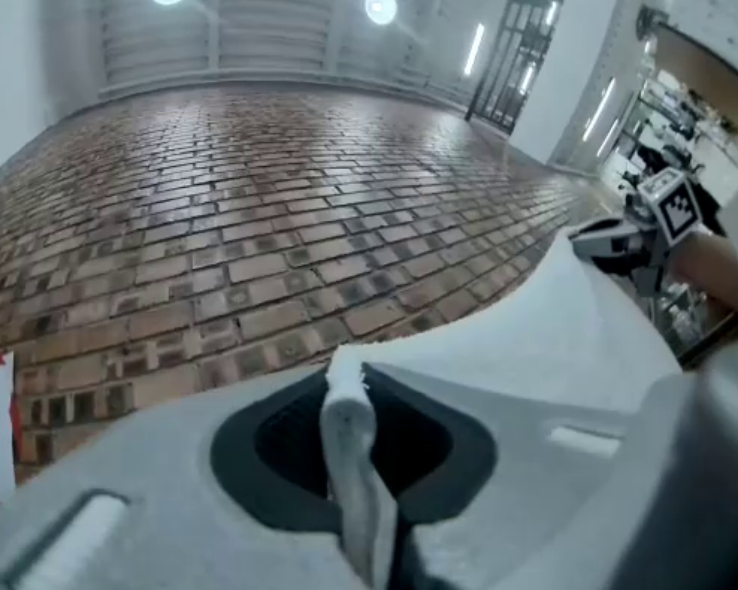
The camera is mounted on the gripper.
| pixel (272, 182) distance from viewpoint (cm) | 59.1 |
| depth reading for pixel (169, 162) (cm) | 54.5 |
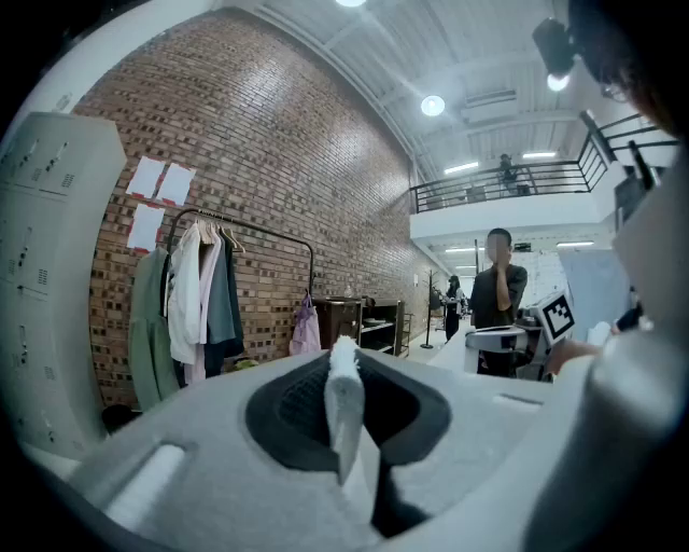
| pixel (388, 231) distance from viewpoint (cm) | 289.5 |
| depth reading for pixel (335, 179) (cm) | 190.9 |
